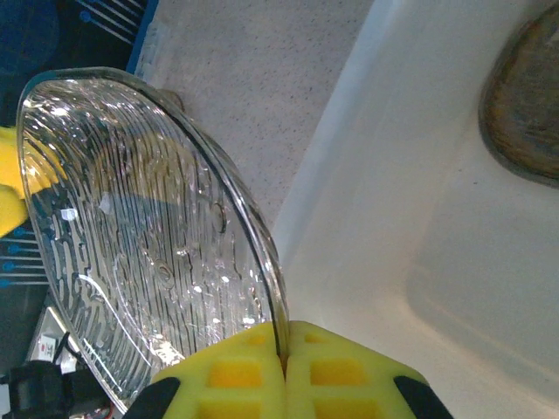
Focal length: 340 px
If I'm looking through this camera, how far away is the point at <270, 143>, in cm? Approximately 42.4 centimeters
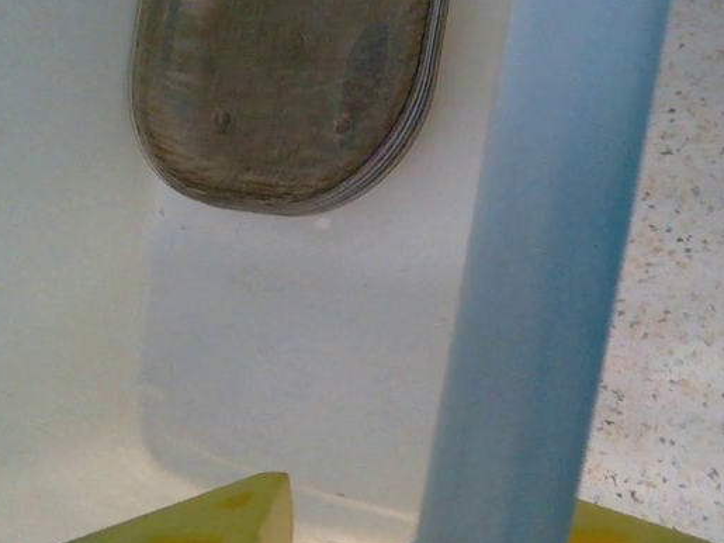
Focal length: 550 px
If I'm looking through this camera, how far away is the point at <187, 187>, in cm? Approximately 26.1 centimeters
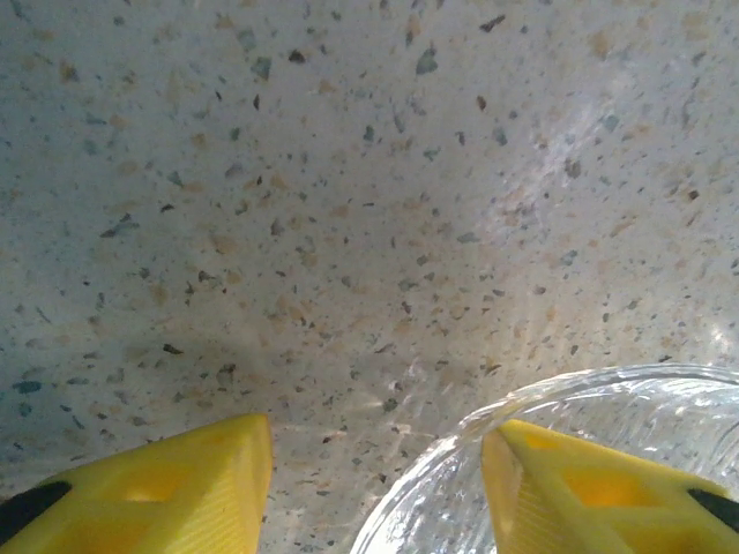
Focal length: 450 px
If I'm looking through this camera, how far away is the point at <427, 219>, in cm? Approximately 8.5 centimeters
